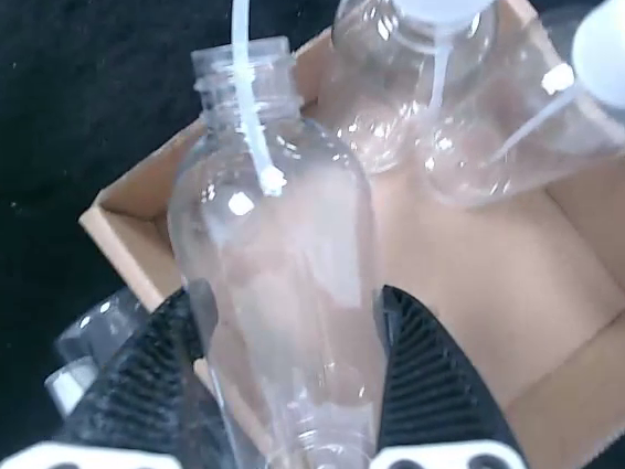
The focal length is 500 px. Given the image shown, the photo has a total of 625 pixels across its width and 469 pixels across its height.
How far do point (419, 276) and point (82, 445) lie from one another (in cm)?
15.0

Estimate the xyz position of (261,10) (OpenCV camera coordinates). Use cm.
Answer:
(-2.2, -9.6, 21.6)

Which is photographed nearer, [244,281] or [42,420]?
[244,281]

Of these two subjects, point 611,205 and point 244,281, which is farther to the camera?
point 611,205

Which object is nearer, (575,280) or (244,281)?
(244,281)

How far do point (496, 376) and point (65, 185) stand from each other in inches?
7.53

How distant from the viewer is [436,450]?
0.080m

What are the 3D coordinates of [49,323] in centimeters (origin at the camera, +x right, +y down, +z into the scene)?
(-10.4, 3.5, 19.8)

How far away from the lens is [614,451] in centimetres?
20.5

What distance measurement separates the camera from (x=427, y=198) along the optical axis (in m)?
0.209

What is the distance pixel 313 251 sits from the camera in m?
0.113

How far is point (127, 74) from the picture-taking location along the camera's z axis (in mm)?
210

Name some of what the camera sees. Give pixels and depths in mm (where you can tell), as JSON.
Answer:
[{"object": "clear open-necked bottle", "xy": [282, 221]}, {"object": "cardboard box", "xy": [562, 276], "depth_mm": 208}]

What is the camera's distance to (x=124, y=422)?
8.6 cm

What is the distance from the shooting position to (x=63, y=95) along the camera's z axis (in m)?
0.208

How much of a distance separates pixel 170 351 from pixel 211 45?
0.500ft

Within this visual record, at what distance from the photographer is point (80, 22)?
0.211 metres
